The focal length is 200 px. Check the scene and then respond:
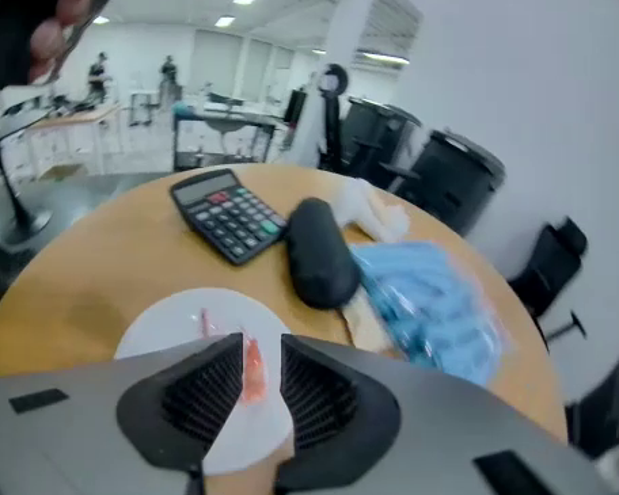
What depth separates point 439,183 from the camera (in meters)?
1.197

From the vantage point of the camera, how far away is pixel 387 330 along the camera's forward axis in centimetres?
22.3

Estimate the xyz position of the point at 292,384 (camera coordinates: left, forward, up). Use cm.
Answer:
(0.6, 9.7, -7.2)

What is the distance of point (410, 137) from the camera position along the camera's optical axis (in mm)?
1574

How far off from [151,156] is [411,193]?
8.539 ft

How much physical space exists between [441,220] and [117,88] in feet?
15.983

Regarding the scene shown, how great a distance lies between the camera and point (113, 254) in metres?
0.165

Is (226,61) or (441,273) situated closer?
(441,273)

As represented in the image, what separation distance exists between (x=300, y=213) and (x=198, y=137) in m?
2.160

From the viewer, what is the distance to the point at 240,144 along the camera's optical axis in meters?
1.978

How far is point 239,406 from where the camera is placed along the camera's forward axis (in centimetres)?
13.0

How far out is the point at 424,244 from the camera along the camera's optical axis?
31.8 cm

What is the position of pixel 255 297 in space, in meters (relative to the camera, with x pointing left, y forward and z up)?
(0.056, 0.210, -0.054)

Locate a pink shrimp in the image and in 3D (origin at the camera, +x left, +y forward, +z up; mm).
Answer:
[251,370], at (44, 152, -103)

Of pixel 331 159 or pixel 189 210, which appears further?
pixel 331 159

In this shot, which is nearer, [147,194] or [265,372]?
[265,372]

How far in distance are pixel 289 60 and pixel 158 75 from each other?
120.57 inches

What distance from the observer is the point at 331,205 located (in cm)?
35.4
